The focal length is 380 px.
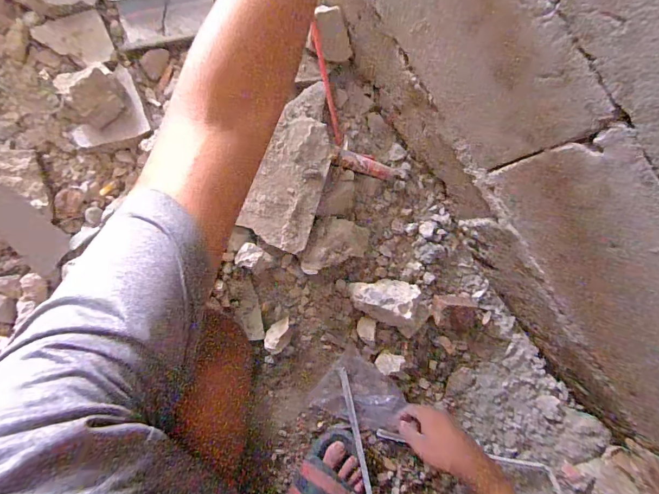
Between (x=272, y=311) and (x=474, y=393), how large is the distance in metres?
0.386

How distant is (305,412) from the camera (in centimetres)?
64.0

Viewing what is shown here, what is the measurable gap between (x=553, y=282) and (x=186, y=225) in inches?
19.88

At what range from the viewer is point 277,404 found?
0.629 m

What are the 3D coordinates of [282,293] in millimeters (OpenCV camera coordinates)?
(-77, 76, 623)

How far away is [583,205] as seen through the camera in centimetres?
41.2

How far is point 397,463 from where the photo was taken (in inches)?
25.66

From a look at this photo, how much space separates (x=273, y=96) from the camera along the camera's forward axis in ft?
0.920

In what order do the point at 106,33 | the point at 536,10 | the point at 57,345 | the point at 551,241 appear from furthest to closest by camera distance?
the point at 106,33 → the point at 551,241 → the point at 536,10 → the point at 57,345

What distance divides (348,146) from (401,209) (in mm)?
138

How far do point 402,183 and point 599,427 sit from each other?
521 mm

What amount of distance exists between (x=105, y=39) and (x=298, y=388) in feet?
1.975

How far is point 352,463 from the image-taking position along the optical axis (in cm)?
62.3

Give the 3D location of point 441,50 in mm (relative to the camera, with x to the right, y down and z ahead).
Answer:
(128, -224, 444)

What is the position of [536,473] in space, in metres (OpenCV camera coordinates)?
(0.369, 0.404, 0.689)

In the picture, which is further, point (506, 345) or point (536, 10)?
point (506, 345)

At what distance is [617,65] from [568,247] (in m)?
0.234

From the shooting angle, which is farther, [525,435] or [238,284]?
[525,435]

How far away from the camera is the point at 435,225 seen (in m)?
0.658

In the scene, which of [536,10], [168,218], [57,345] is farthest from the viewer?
[536,10]

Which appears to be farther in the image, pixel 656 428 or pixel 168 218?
pixel 656 428

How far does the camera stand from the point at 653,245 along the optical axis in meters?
0.367

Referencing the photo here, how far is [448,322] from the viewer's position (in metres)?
0.670
